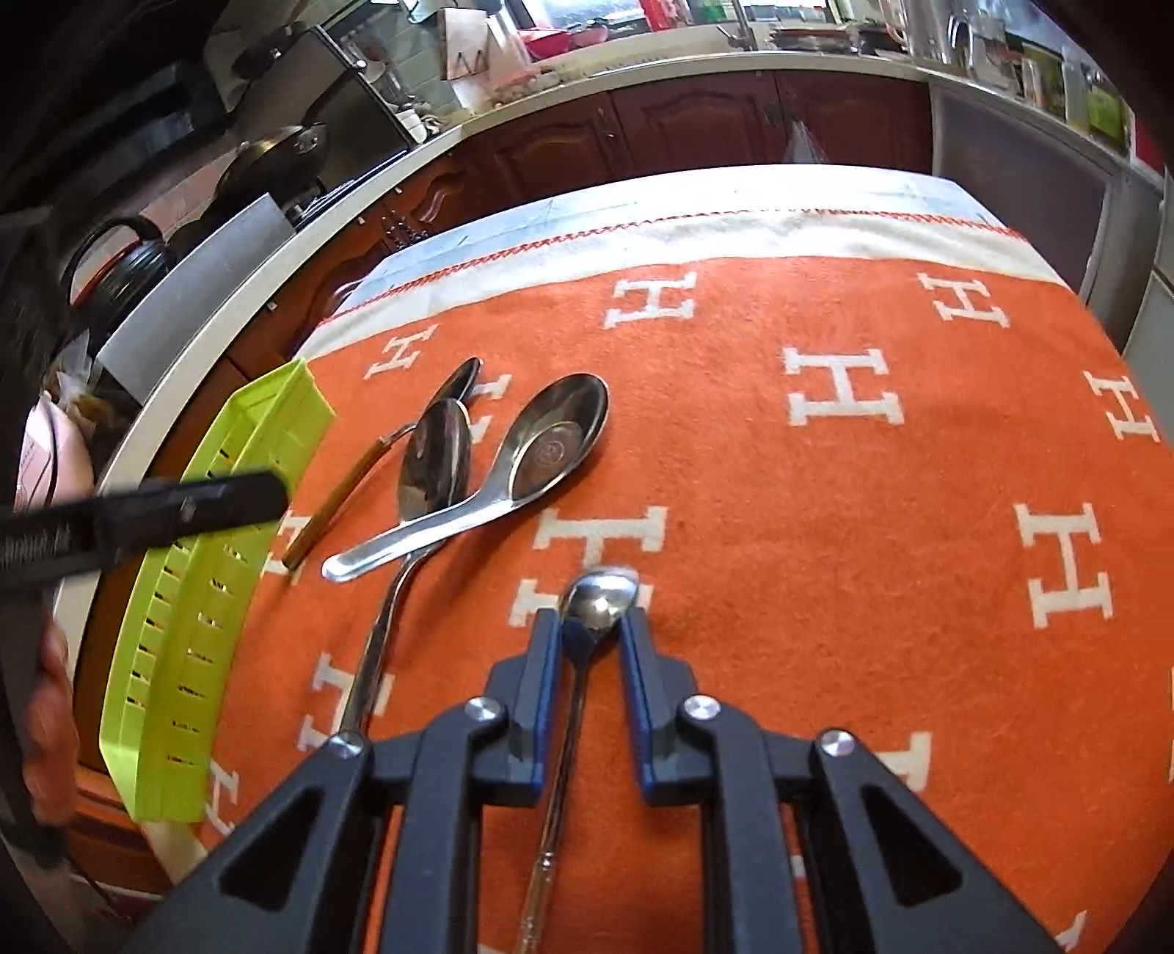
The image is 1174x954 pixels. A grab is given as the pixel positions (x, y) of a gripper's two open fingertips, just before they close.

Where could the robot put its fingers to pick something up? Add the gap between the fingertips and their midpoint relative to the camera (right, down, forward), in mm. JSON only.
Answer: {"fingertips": [[506, 420], [599, 484]], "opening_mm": 61, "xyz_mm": [-16, -23, 177]}

